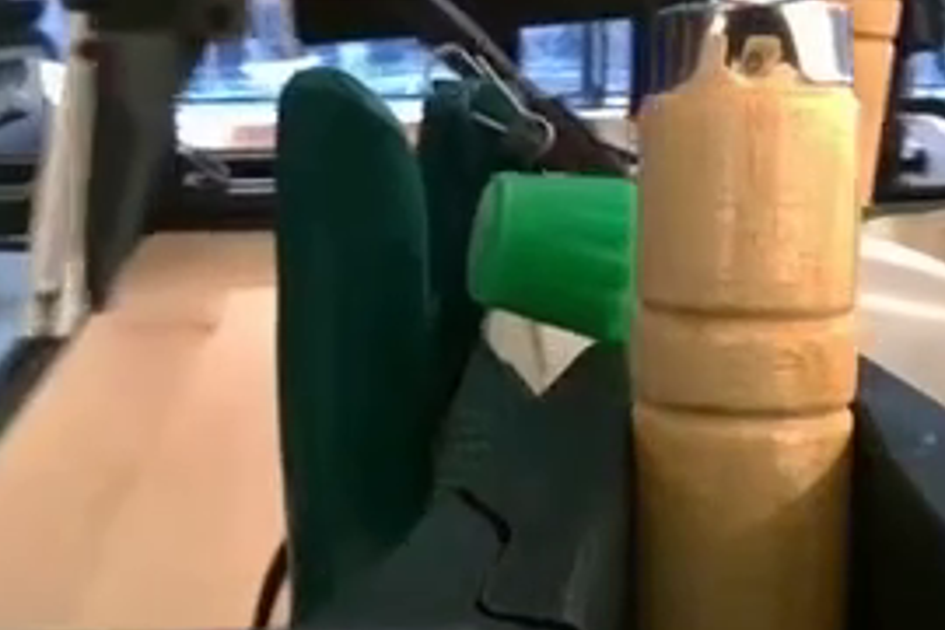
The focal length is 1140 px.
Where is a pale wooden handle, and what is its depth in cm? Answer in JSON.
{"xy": [740, 404], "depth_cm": 8.3}
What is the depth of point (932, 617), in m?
0.07
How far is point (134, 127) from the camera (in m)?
0.24
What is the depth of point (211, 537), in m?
0.33
